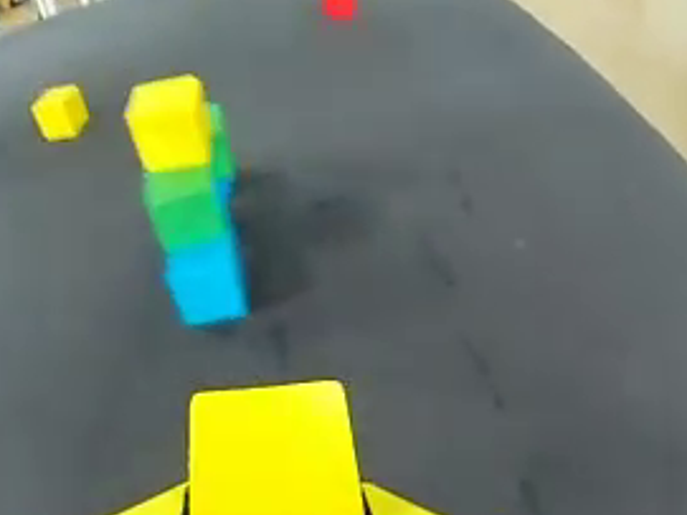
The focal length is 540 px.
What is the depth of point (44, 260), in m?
0.298
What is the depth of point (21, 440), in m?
0.222
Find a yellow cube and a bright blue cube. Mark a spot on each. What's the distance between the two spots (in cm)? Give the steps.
Yellow cube: pixel (272, 498), depth ≈ 9.2 cm
Bright blue cube: pixel (206, 277), depth ≈ 23.7 cm
Difference in the image plane ≈ 5.7 cm
Depth difference = 23.7 - 9.2 = 14.5 cm
Distance = sqrt(difference in the image plane^2 + depth difference^2) = sqrt(5.7^2 + 14.5^2) = 15.6 cm
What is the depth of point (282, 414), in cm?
10.3
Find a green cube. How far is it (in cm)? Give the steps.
Position in the image: (188, 214)
Opposite edges: (175, 173), (198, 245)
Span in pixels = sqrt((198 - 175)^2 + (245 - 173)^2) = 76 px
Physical span ≈ 3.5 cm
Distance = focal length * physical span / span in pixels = 540 * 3.5 / 76 = 24.9 cm
